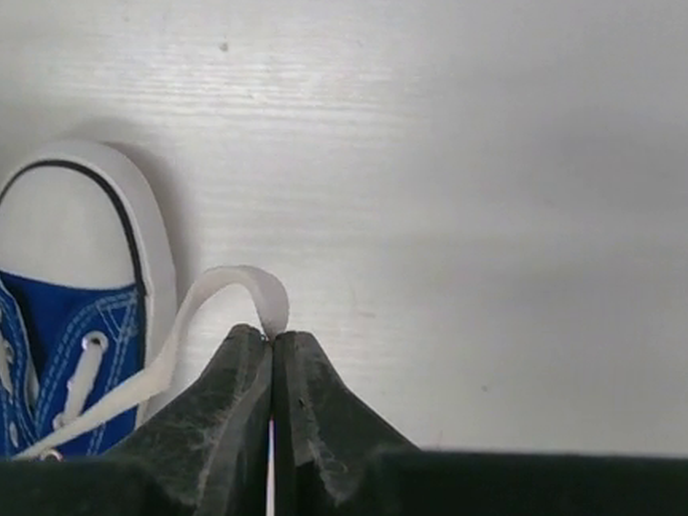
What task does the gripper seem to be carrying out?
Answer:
It seems to be handling a shoelace, perhaps to lace or tie the shoe.
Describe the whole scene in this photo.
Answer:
A blue and white sneaker lies on a pale surface, partly cut off at the left edge. A dark gripper reaches in from the bottom and holds the end of a white lace. The rest of the surface is mostly empty.
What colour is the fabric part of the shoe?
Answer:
Blue
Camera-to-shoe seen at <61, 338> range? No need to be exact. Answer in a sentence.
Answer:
The z-distance from the camera to the shoe seen at <61, 338> is 27 cm.
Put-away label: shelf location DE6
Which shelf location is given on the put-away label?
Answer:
DE6
